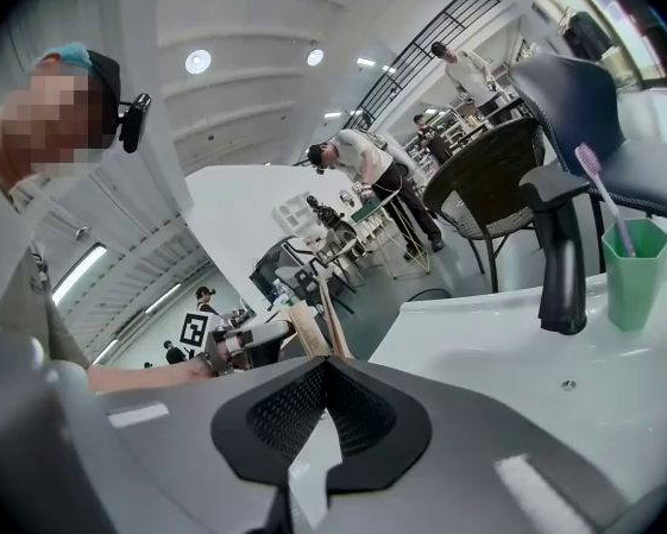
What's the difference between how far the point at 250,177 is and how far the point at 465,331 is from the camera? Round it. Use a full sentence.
Taking the point at 465,331 as the reference, the point at 250,177 is farther away by 285 centimetres.
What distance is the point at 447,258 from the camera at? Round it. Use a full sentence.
The distance between the lens and the point at 447,258 is 127 centimetres.
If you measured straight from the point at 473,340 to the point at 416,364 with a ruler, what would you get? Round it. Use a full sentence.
The estimated distance from the point at 416,364 to the point at 473,340 is 9 centimetres.
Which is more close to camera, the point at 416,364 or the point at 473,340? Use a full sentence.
Of the point at 416,364 and the point at 473,340, the one in front from the camera's view is the point at 473,340.
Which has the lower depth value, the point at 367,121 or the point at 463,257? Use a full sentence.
Between the point at 463,257 and the point at 367,121, the nearer to the camera turns out to be the point at 463,257.
